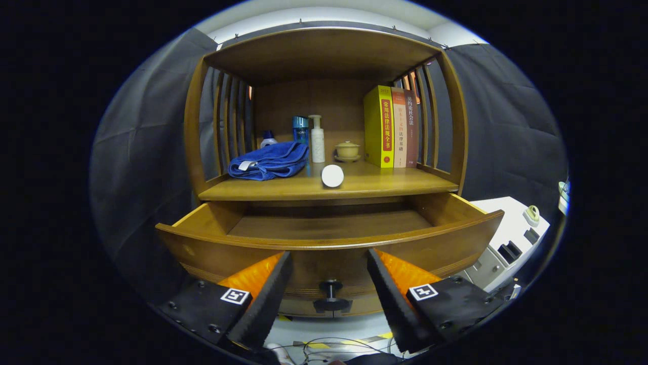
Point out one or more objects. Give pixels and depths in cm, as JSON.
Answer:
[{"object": "table", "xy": [405, 183], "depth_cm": 29.2}]

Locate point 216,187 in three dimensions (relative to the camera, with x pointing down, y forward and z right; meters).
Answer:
(-0.003, 0.311, -0.250)

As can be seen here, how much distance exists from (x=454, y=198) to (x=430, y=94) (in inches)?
11.64

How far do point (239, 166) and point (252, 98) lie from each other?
36.0 centimetres

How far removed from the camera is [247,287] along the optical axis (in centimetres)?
7.7

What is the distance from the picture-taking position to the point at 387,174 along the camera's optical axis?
360 millimetres

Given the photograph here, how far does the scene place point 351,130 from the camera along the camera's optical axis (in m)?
0.543

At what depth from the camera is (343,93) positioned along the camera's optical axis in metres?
0.494

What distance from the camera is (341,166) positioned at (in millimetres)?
468

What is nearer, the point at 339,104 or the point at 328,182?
the point at 328,182

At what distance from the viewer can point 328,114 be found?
524 mm

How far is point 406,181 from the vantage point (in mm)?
306

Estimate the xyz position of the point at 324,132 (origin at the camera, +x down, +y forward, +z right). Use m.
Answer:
(-0.227, 0.545, -0.014)

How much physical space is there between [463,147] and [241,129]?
59.6 centimetres

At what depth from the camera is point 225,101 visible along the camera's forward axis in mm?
331

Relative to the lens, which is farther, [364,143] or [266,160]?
[364,143]

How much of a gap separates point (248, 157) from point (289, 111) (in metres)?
0.278

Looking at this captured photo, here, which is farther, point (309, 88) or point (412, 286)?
point (309, 88)
